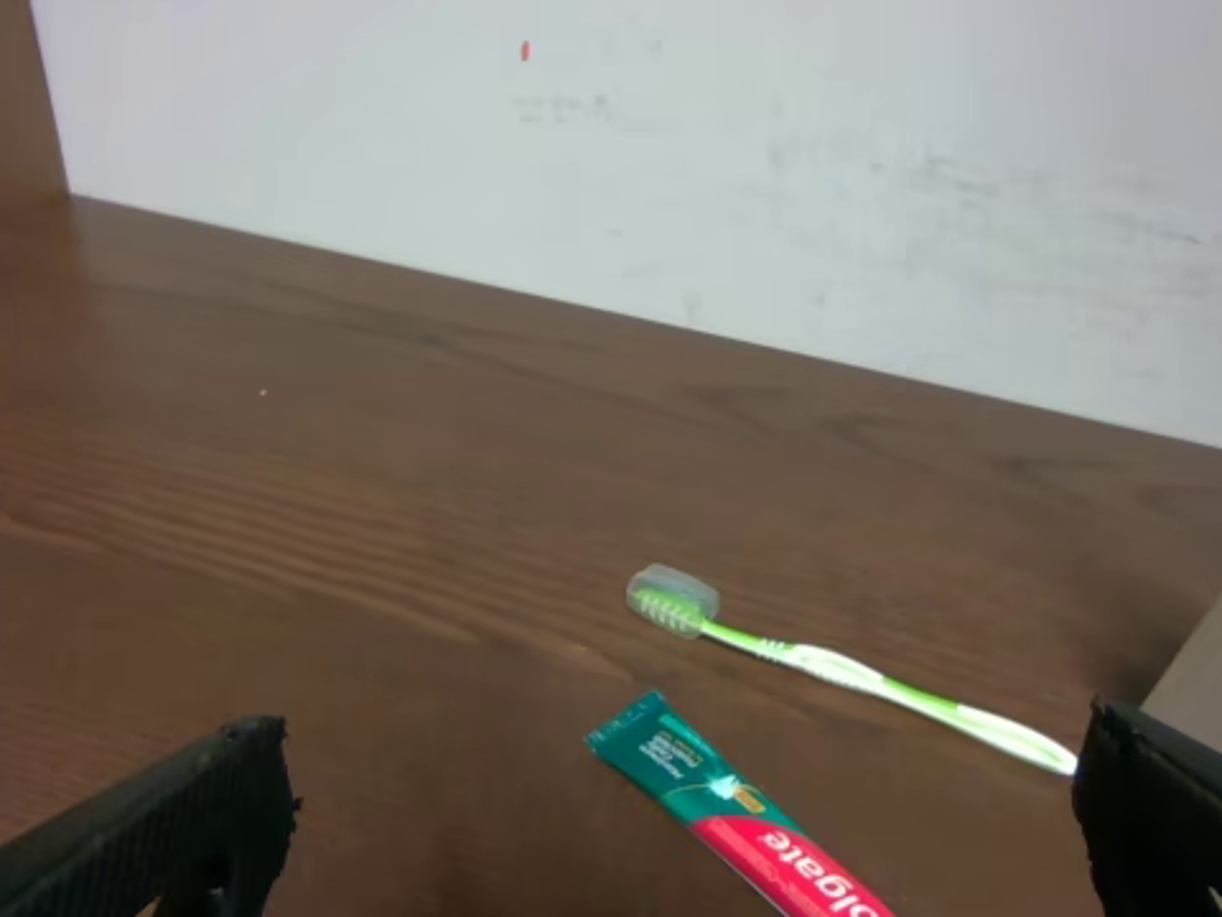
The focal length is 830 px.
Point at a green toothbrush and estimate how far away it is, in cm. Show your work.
Pixel: (670, 597)
Opposite edges: (630, 581), (1060, 774)
Size in pixels = sqrt((1060 - 630)^2 + (774 - 581)^2) = 471 px
Actual size ≈ 18.8 cm
Depth = focal length * actual size / size in pixels = 830 * 18.8 / 471 = 33.1 cm
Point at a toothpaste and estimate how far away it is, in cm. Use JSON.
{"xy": [647, 742], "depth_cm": 29.1}
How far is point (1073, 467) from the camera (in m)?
0.544
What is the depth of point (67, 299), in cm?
51.1
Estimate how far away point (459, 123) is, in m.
0.576
